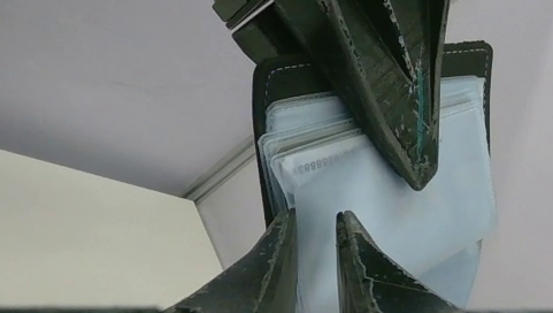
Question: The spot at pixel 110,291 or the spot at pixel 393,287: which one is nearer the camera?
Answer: spot at pixel 393,287

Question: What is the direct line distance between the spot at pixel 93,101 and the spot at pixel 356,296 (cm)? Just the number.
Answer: 69.8

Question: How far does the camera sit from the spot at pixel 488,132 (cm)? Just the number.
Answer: 19.0

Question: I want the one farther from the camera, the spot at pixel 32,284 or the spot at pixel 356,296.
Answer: spot at pixel 32,284

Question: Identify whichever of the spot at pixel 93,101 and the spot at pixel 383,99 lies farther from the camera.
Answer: spot at pixel 93,101

